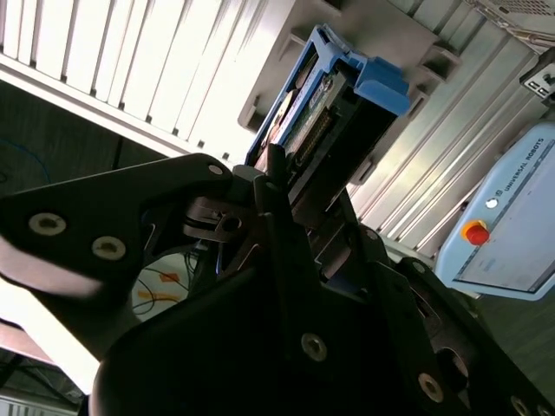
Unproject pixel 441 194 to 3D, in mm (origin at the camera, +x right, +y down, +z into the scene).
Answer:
(255, -18, 528)

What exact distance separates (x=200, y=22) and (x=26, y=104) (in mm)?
1249

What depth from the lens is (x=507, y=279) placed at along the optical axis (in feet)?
1.904

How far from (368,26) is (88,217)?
1.379 feet

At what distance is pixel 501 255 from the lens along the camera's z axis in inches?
21.59

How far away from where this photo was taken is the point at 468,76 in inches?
17.10

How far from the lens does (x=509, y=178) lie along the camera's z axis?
1.525 ft

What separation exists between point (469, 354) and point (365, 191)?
0.446 meters

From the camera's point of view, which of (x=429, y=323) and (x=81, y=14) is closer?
(x=429, y=323)

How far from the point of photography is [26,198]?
0.235ft

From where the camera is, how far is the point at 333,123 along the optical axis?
12.5cm

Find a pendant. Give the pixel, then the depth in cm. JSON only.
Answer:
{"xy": [512, 225], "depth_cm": 51.6}

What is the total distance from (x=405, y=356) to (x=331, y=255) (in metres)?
0.057

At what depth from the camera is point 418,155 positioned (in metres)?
0.495

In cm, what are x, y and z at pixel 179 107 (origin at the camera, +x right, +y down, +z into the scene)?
(-13.5, -13.7, 47.2)

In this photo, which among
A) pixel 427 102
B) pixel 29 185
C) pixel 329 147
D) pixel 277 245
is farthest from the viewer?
pixel 29 185

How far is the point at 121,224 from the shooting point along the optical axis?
0.077 meters

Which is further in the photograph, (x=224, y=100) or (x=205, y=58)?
(x=224, y=100)
